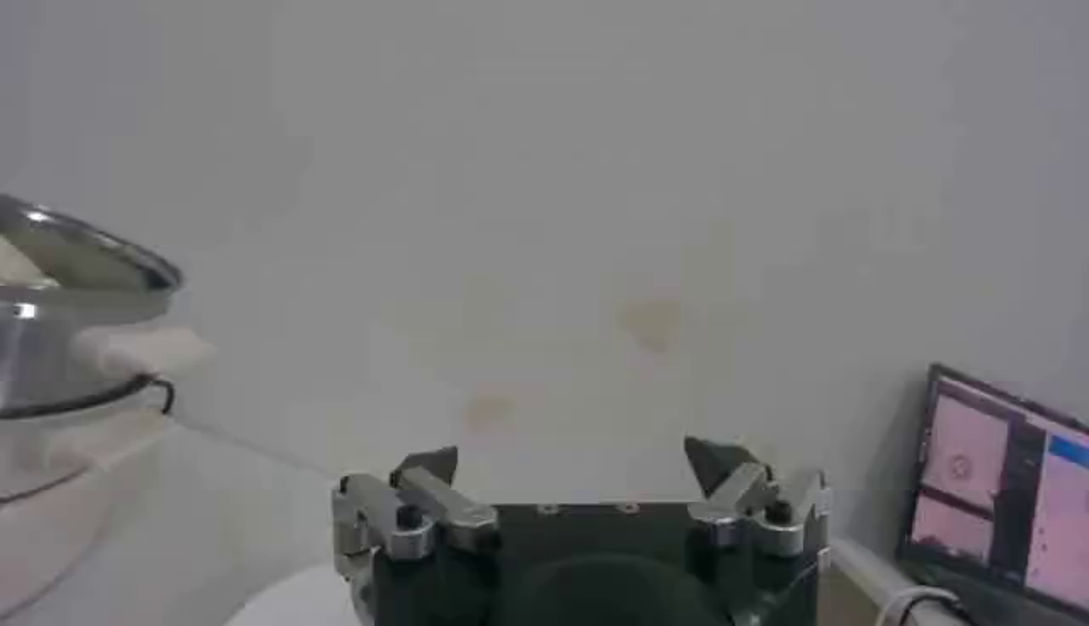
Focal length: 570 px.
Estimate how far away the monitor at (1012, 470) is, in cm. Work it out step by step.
Actual size: about 23.0 cm
Endpoints: (993, 582), (1025, 401)
Size in the image = sqrt((1025 - 993)^2 + (582 - 401)^2) = 184 px
Depth = focal length * actual size / size in the image = 570 * 23.0 / 184 = 71.2 cm
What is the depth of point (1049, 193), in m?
0.70
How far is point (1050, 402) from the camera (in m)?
0.74
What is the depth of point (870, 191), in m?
0.69
